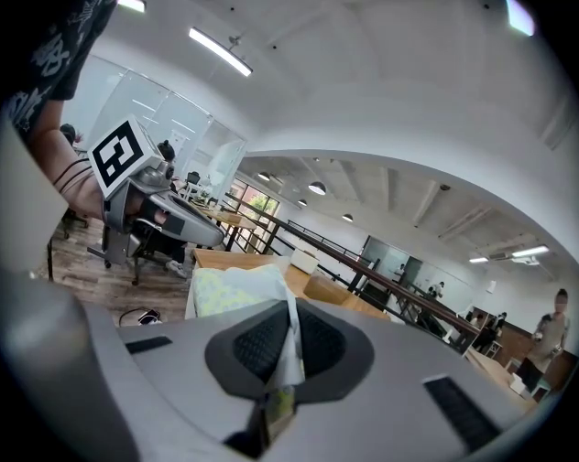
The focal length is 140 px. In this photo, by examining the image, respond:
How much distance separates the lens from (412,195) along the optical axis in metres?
3.957

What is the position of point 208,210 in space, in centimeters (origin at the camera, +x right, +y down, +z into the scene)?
(-104.4, -25.8, 163.5)

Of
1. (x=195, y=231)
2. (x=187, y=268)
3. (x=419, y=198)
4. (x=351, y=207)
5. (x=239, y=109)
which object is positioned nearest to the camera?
(x=195, y=231)

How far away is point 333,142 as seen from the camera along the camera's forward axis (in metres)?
1.850

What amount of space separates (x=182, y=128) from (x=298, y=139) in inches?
101.38

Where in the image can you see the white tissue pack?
(231, 290)

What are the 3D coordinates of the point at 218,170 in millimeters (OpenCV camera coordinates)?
(-2095, -1779, 3649)

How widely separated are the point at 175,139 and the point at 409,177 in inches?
250.02

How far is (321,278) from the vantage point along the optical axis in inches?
33.07

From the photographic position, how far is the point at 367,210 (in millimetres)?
6626

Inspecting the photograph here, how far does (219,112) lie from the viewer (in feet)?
8.427

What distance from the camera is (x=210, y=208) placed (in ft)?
5.682

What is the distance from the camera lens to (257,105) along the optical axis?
120.46 inches

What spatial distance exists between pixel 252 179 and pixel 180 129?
14.768 feet

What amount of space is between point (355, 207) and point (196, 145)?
23.711 feet

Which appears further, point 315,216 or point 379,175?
point 315,216

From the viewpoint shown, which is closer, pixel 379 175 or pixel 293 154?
pixel 293 154

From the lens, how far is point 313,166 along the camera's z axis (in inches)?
225.92
